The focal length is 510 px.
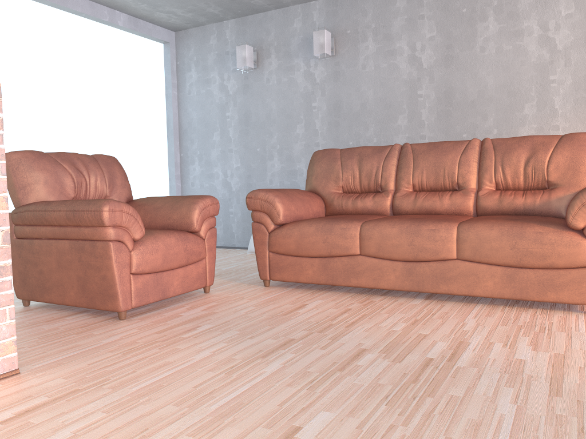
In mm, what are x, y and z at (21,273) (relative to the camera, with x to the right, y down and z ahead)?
(-1546, 308, 2889)

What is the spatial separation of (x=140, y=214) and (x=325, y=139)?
228cm

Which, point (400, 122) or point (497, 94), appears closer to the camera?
point (497, 94)

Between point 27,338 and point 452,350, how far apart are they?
188cm

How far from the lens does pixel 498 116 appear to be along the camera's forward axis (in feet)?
13.8

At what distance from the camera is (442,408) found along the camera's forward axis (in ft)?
4.90

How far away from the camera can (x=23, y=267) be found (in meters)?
2.87

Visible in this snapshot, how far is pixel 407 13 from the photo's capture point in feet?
14.8

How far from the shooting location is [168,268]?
113 inches

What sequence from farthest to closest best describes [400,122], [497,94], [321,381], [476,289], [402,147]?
[400,122] > [497,94] > [402,147] > [476,289] > [321,381]

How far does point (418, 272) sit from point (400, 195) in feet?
2.68

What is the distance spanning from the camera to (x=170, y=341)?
2.22 m

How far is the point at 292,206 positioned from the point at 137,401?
1982mm

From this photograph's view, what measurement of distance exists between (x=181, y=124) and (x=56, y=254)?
134 inches

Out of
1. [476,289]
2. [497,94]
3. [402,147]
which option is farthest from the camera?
[497,94]

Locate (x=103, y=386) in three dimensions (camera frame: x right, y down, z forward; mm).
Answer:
(-643, 569, 1726)

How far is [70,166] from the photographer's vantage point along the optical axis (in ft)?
10.2

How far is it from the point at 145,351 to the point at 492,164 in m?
2.43

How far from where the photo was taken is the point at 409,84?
455cm

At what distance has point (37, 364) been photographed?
6.44 ft

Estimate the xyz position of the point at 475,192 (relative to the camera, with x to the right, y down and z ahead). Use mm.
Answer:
(1192, -178, 3319)

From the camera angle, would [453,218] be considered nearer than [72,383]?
No

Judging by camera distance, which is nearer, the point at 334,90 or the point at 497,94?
the point at 497,94
